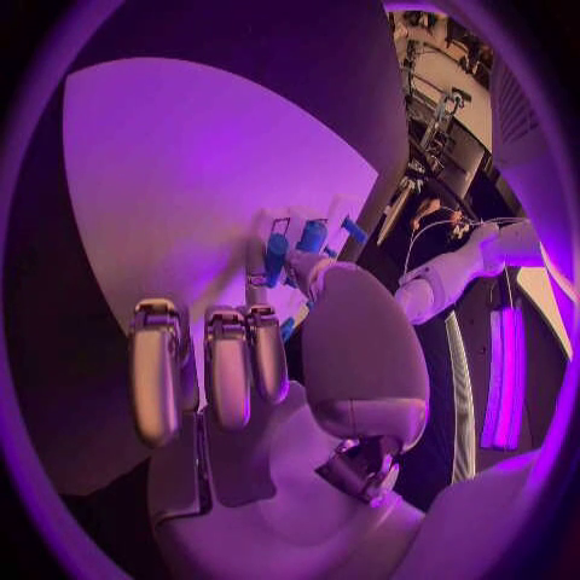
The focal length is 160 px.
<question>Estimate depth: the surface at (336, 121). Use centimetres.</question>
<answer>Estimated at 11.2 centimetres.</answer>
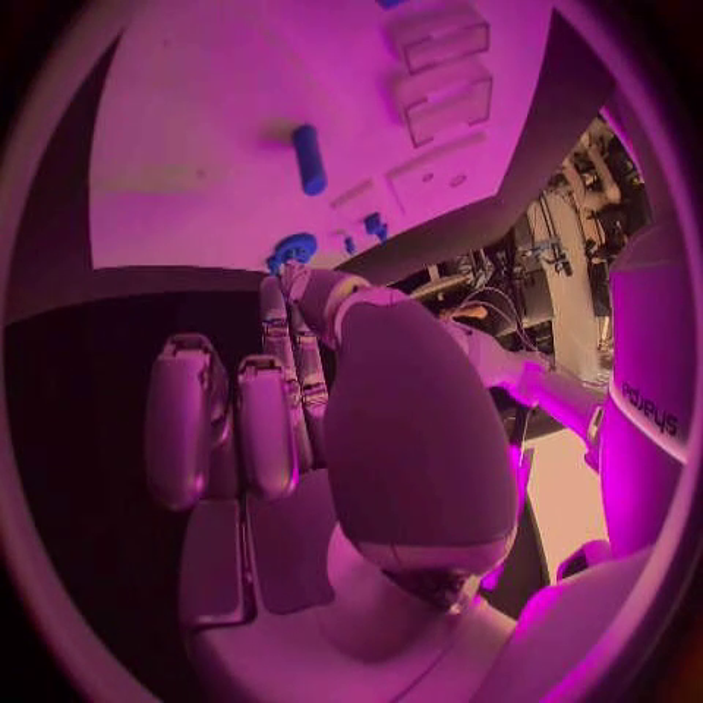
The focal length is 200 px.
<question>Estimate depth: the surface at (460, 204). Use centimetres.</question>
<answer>Estimated at 25.9 centimetres.</answer>
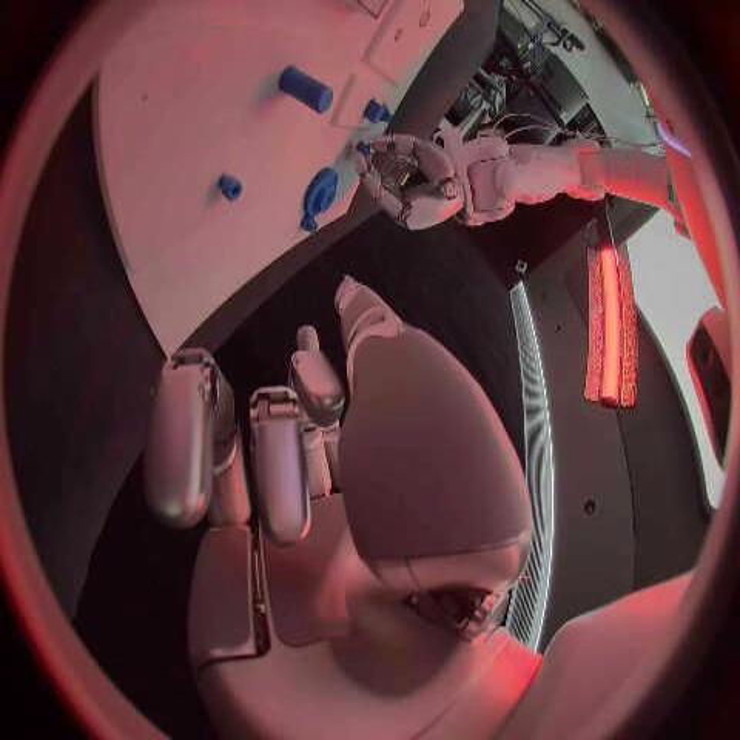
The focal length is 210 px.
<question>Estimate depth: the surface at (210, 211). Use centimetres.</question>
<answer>Estimated at 11.8 centimetres.</answer>
